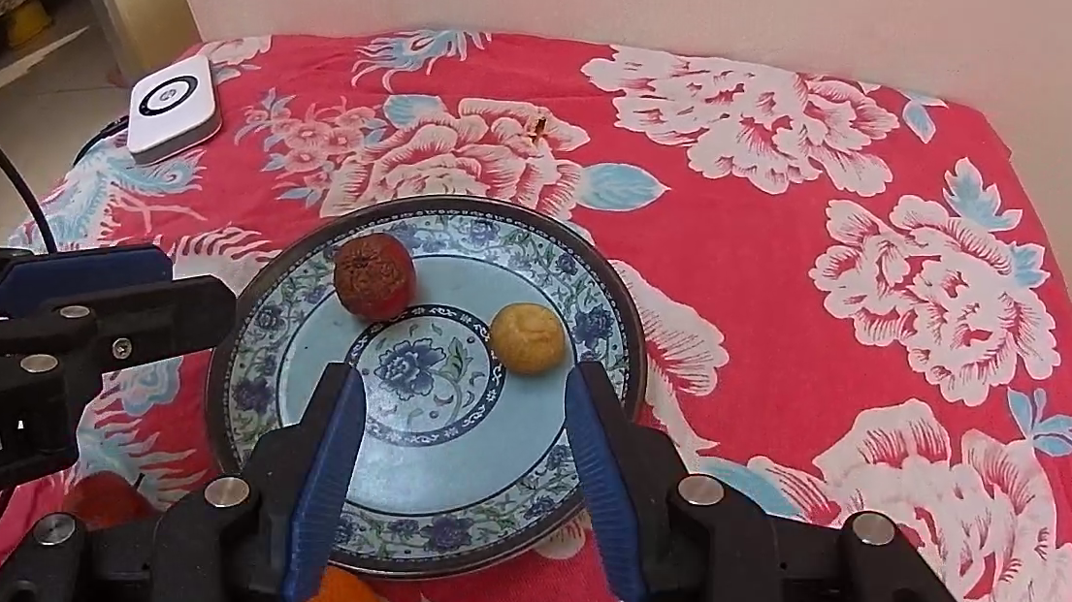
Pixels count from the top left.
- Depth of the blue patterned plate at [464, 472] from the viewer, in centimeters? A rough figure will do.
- I'd estimate 17 cm.
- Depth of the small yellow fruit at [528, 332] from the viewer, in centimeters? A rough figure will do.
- I'd estimate 18 cm.
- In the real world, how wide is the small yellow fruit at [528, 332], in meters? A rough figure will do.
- I'd put it at 0.02 m.
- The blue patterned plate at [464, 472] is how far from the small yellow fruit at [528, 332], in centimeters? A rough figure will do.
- It comes to 5 cm.
